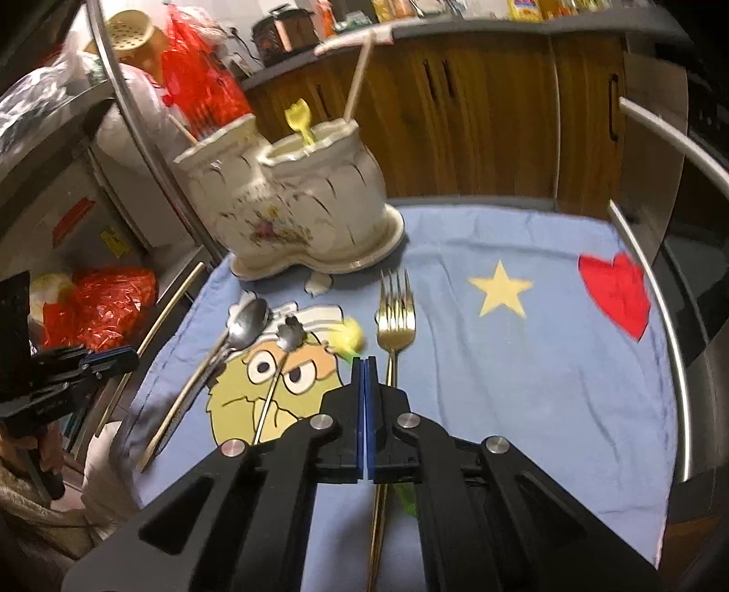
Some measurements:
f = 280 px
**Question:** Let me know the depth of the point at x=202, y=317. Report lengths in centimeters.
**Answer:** Roughly 26.9 cm.

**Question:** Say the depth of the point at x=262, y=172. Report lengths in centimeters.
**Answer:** Roughly 19.2 cm.

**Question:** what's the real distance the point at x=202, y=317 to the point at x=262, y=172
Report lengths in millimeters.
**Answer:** Roughly 170 mm.

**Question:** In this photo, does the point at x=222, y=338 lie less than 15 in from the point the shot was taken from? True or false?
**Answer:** True.

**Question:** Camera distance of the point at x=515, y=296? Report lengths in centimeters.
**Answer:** Roughly 18.1 cm.

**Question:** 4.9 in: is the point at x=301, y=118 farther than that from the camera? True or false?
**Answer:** True.

